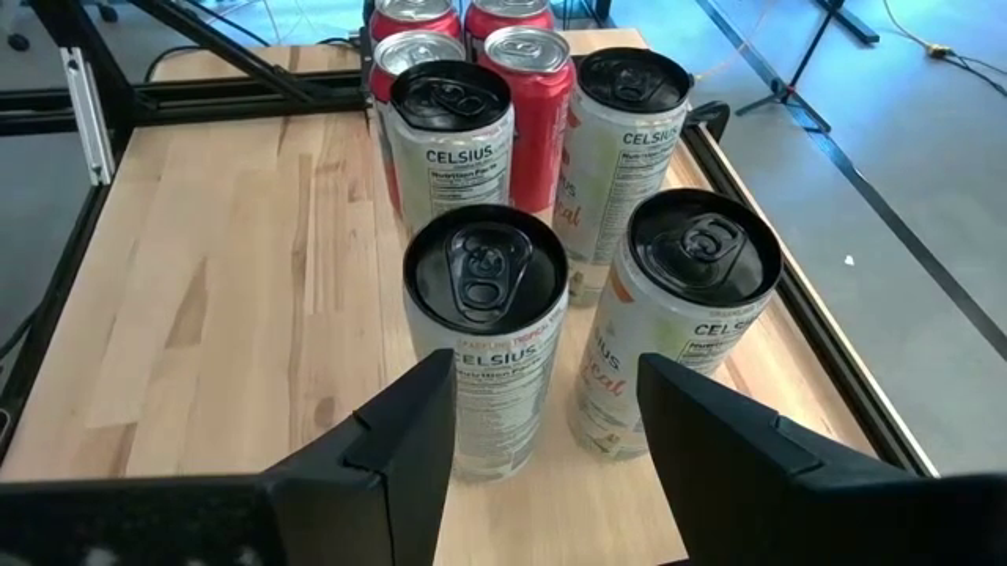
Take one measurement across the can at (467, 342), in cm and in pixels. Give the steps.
Real span ≈ 4.9 cm
Opposite edges: (414, 345), (557, 339)
Span in pixels = sqrt((557 - 414)^2 + (345 - 339)^2) = 143 px
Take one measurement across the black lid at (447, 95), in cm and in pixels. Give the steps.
Real span ≈ 5.1 cm
Opposite edges: (392, 95), (509, 95)
Span in pixels = 509 - 392 = 117 px
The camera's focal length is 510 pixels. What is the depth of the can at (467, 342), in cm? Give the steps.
Depth = focal length * real span / span in pixels = 510 * 4.9 / 143 = 17.5 cm
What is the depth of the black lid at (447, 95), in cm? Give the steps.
Depth = focal length * real span / span in pixels = 510 * 5.1 / 117 = 22.2 cm
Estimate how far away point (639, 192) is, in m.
0.262
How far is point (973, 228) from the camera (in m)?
1.860
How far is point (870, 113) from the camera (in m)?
2.281
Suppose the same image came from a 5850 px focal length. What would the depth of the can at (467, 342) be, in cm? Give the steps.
Depth = focal length * real span / span in pixels = 5850 * 4.9 / 143 = 200.5 cm
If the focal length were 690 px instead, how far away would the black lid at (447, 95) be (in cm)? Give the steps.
Depth = focal length * real span / span in pixels = 690 * 5.1 / 117 = 30.1 cm
